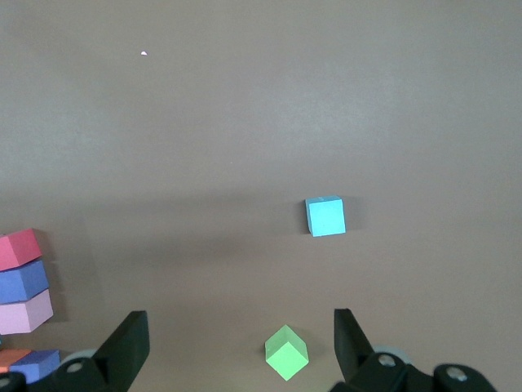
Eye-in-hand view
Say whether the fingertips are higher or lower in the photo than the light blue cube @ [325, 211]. lower
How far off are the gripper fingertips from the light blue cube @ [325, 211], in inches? 16.1
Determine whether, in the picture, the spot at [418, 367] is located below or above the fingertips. below
